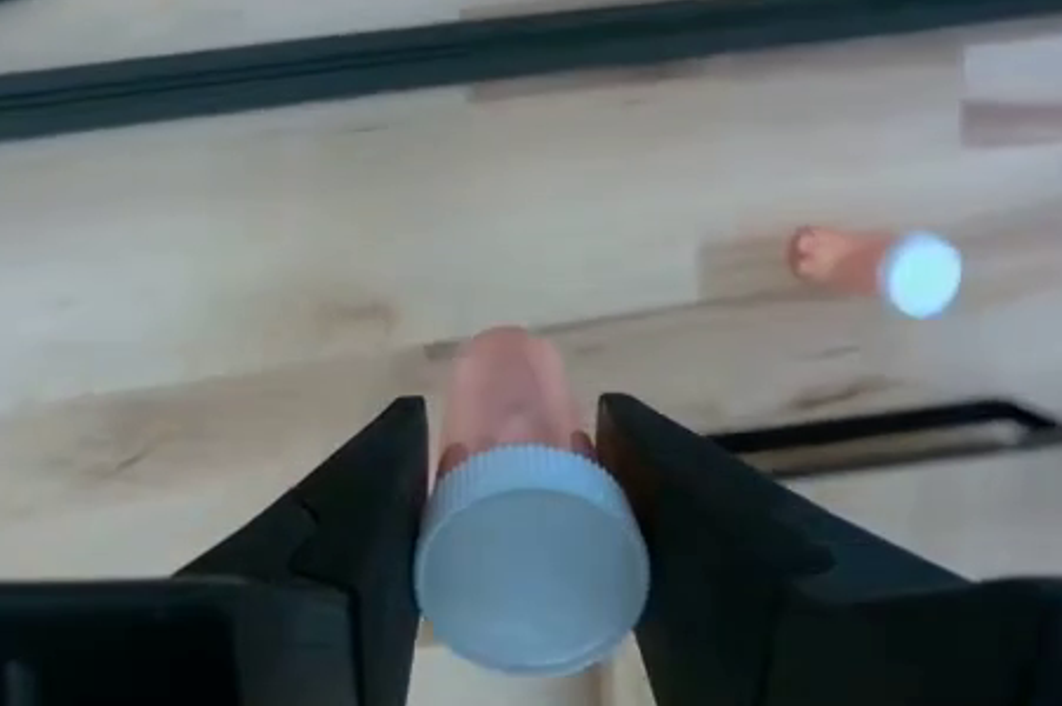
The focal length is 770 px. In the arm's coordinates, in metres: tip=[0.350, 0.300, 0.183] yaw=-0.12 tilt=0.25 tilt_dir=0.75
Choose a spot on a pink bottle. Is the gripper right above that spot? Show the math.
Pink bottle: at (509, 410)
Where the gripper would land: (511, 432)
Gap right in the image: about -0.003 m
Gap up in the image: about 0.006 m
Image right, in the arm's axes = (cos(yaw), sin(yaw)) = (cos(-0.12), sin(-0.12)) = (0.993, -0.120)
Image up, in the arm's axes = (-sin(yaw), cos(yaw)) = (0.120, 0.993)
Move = gap right * image right + gap up * image up = -0.003 * (0.993, -0.120) + 0.006 * (0.120, 0.993) = (-0.002, 0.006) m
Goal = tip + move = (0.350, 0.300) + (-0.002, 0.006) = (0.348, 0.306) m
Distance to move = sqrt((-0.002)^2 + 0.006^2) = 0.006 m
Lined up (within 0.02 m)? 0.006 < 0.02, so yes
